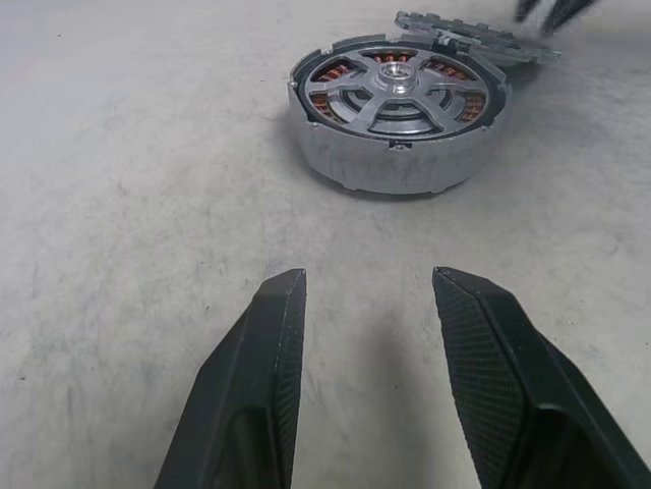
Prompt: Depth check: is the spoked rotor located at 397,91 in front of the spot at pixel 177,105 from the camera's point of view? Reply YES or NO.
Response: YES

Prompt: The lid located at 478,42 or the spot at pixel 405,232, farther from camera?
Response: the lid located at 478,42

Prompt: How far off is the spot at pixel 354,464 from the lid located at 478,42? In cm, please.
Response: 18.6 cm

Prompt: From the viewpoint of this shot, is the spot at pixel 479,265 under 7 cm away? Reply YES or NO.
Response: NO

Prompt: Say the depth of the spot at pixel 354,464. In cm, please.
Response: 10.0 cm

